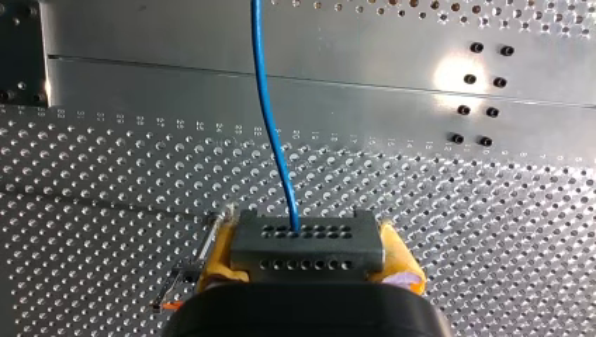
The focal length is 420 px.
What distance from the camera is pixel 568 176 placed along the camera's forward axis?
457mm

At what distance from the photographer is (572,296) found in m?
0.505

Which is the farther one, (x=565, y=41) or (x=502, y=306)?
(x=502, y=306)

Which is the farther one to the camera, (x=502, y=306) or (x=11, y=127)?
(x=502, y=306)

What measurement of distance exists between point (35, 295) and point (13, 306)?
1.33 inches

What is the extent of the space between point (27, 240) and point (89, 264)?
0.071m

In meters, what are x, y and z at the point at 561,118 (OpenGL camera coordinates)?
(0.269, 0.063, -0.437)

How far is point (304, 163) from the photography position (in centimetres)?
45.0

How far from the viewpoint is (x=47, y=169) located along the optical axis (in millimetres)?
449

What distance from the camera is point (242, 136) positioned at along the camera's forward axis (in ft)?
1.444

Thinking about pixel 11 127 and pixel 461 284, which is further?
pixel 461 284

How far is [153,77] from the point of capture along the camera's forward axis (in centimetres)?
42.1

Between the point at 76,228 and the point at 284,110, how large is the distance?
10.46 inches

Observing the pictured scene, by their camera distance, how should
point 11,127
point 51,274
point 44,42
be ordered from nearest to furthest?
1. point 44,42
2. point 11,127
3. point 51,274

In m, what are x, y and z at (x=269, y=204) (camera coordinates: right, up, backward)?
(-0.034, -0.026, -0.463)

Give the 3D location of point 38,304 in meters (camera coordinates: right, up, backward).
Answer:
(-0.307, -0.146, -0.499)

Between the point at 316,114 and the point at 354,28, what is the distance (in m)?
0.090

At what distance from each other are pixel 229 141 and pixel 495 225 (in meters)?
0.307

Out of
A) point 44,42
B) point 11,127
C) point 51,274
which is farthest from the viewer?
point 51,274

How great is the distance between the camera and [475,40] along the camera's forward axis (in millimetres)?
412

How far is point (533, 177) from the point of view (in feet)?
1.503

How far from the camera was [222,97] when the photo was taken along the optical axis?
1.402 feet

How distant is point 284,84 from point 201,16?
0.101m
